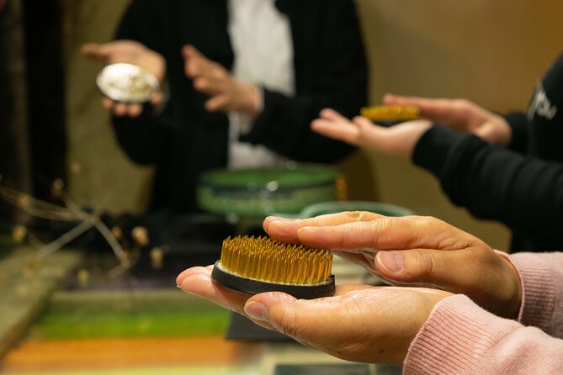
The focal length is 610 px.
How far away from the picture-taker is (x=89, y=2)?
1.64m

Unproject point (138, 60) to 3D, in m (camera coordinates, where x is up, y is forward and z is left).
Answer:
(0.22, 1.08, 0.25)

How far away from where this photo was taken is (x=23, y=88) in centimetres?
155

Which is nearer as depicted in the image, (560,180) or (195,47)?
(560,180)

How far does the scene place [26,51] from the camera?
1567 mm

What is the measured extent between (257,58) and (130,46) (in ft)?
1.43

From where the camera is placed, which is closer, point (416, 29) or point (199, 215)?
point (199, 215)

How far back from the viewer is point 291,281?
0.45 m

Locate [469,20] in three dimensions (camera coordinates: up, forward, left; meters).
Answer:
(0.40, 1.47, -0.45)

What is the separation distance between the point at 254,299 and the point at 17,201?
92 cm

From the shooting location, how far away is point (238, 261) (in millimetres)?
450

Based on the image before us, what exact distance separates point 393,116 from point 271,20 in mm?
624

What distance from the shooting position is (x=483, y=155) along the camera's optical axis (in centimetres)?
79

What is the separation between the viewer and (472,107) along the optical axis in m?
1.02

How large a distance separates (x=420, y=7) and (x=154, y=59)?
28.1 inches

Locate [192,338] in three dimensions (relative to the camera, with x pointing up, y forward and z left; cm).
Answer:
(-17, 67, 10)

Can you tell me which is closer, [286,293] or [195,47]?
[286,293]

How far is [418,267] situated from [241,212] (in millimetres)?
596

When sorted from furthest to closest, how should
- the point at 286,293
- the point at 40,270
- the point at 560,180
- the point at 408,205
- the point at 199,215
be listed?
the point at 408,205
the point at 199,215
the point at 40,270
the point at 560,180
the point at 286,293

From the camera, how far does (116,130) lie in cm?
149

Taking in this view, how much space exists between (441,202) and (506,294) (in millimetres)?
725

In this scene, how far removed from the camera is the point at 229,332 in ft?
2.24

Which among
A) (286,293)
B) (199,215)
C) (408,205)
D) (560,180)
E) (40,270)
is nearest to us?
(286,293)
